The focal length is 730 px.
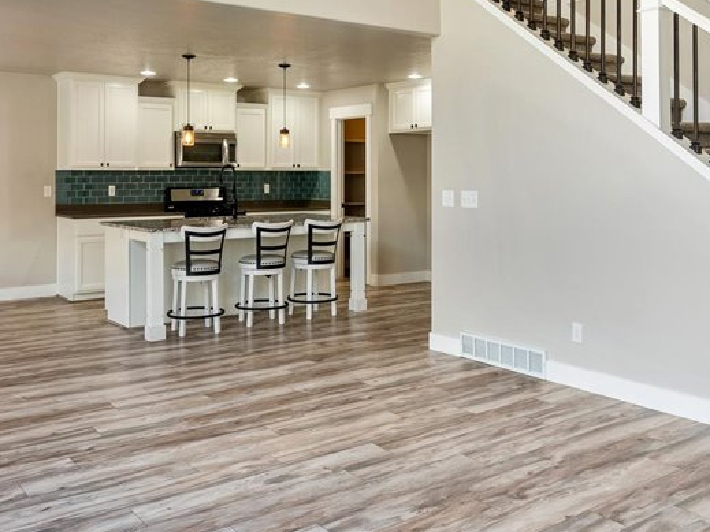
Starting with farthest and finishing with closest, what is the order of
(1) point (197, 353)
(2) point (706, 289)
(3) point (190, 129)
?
(3) point (190, 129) > (1) point (197, 353) > (2) point (706, 289)

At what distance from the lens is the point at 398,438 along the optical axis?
12.5 ft

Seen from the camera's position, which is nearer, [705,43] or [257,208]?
[705,43]

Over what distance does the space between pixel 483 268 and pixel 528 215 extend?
591 millimetres

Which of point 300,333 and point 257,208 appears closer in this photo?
point 300,333

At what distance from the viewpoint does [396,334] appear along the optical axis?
6.25 meters

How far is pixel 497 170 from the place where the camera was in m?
5.00

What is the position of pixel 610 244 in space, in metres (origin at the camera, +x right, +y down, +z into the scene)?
(1.52, -0.14, 4.27)

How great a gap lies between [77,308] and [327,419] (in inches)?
179

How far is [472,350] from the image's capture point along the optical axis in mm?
5320

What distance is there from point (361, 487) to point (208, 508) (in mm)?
632

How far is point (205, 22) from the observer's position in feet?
16.6

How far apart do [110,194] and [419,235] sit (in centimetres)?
379

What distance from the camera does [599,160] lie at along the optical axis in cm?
428

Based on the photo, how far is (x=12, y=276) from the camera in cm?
840

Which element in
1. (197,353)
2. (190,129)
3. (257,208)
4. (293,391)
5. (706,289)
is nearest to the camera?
(706,289)

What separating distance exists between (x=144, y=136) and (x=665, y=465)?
23.1ft

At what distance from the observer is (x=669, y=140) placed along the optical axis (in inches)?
152

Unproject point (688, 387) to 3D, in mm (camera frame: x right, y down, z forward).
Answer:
(1822, 648, 3984)

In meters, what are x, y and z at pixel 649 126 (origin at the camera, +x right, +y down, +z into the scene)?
(1.65, -0.79, 3.96)

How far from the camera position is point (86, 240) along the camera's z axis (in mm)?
8251

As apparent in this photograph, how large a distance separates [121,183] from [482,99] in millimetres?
5334

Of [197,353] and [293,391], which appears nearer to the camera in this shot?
[293,391]
